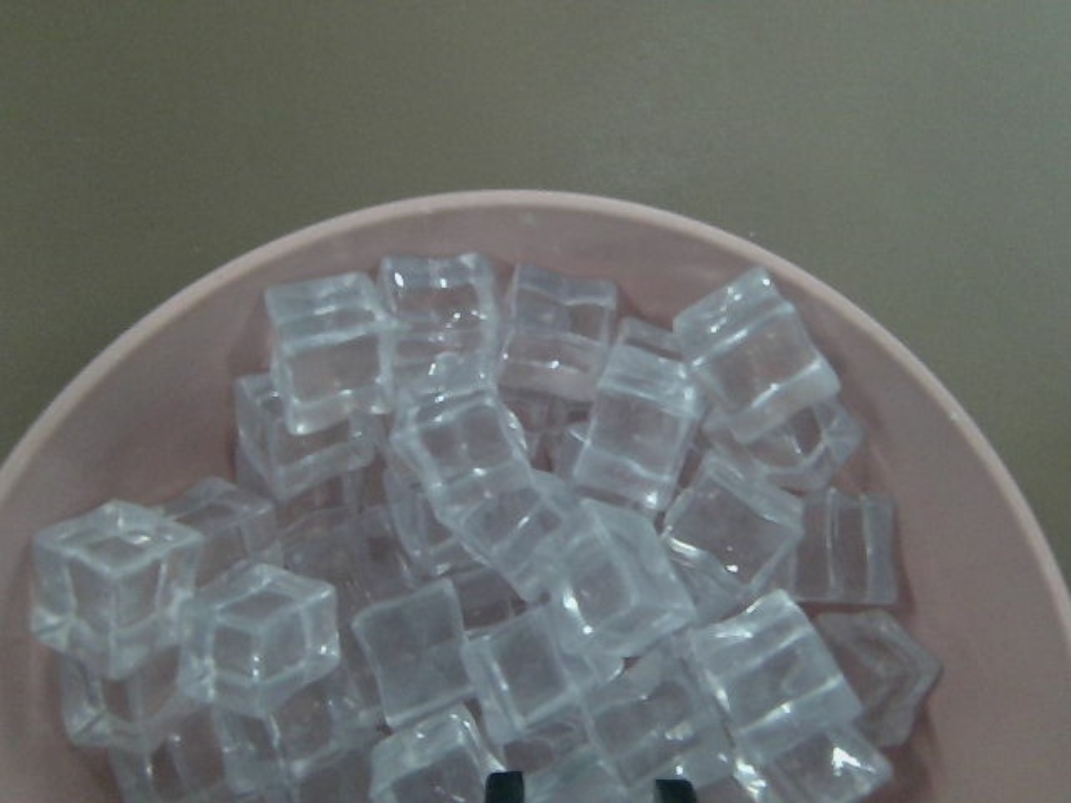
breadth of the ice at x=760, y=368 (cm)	3
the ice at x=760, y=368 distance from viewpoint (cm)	18
